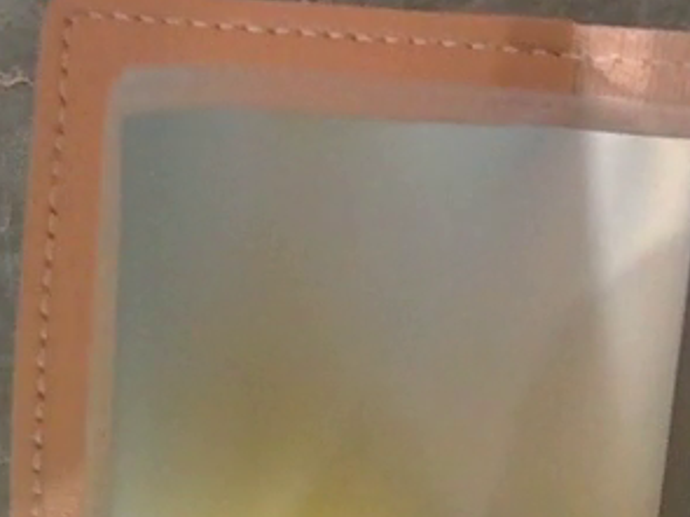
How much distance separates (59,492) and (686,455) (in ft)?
0.23

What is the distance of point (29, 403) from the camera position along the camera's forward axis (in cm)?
11.2

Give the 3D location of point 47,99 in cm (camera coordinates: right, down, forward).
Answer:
(-3.3, -1.8, 10.8)

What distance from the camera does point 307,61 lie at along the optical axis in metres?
0.10

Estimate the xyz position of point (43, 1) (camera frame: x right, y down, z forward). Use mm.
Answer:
(-58, -50, 187)

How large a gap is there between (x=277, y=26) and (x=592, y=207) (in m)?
0.04

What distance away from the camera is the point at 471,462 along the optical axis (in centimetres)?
9.4

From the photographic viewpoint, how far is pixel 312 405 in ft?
0.32

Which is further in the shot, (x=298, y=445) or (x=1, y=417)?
(x=1, y=417)

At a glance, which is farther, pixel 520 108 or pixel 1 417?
pixel 1 417

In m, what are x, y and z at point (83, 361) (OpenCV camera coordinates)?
(-0.029, 0.012, 0.108)

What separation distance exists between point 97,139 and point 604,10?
5.9 centimetres

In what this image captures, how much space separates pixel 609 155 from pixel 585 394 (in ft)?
0.08

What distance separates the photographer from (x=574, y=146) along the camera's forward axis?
9.0 cm

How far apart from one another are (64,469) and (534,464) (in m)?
0.05

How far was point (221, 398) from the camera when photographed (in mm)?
100

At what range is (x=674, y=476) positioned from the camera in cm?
9.3

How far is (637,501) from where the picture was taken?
9.2 centimetres

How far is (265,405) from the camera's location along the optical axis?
0.10 metres

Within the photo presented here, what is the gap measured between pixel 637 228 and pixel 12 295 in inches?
5.70
